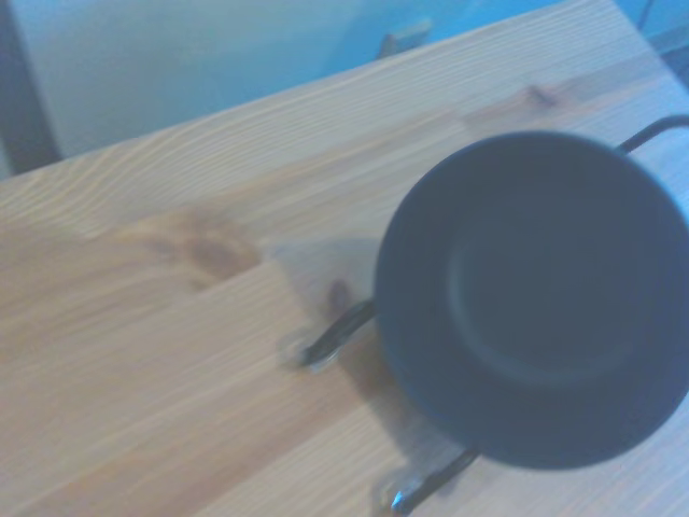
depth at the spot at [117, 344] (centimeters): 28.7
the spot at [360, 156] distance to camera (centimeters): 36.8
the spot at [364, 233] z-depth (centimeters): 34.5
